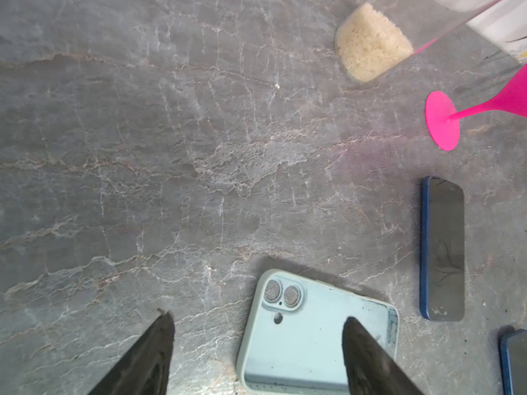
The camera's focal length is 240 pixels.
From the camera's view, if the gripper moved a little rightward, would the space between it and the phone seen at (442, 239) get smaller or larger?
Smaller
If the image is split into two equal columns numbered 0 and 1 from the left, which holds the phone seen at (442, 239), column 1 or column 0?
Column 1
